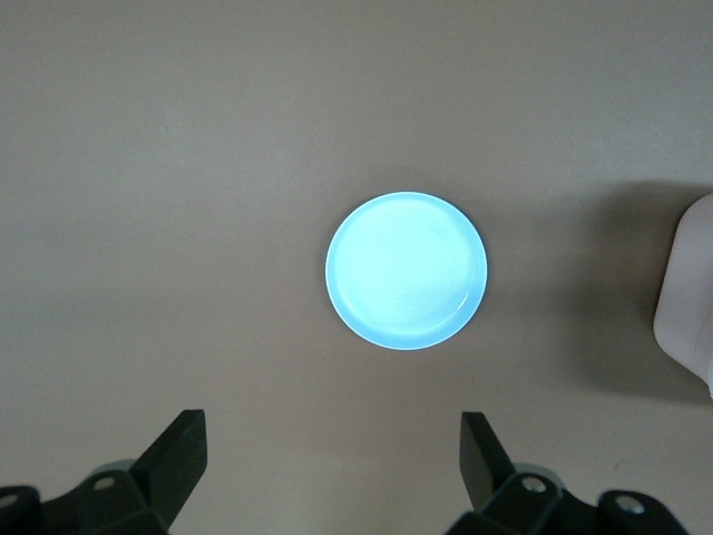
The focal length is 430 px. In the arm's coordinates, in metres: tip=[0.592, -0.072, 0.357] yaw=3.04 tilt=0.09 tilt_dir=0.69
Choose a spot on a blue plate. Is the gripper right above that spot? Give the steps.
Blue plate: at (407, 264)
Spot straight below the gripper: (369, 279)
Offset right in the picture ≈ 0.044 m
Offset up in the picture ≈ 0.018 m
Picture right, in the arm's axes = (cos(yaw), sin(yaw)) = (cos(3.04), sin(3.04)) = (-0.995, 0.101)
Picture up, in the arm's axes = (-sin(yaw), cos(yaw)) = (-0.101, -0.995)
Move = offset right * picture right + offset up * picture up = 0.044 * (-0.995, 0.101) + 0.018 * (-0.101, -0.995) = (-0.046, -0.013) m
Goal = tip + move = (0.592, -0.072) + (-0.046, -0.013) = (0.546, -0.085) m
Length of the move = sqrt((-0.046)^2 + (-0.013)^2) = 0.048 m
Lined up (within 0.02 m)? 0.048 >= 0.02, so no
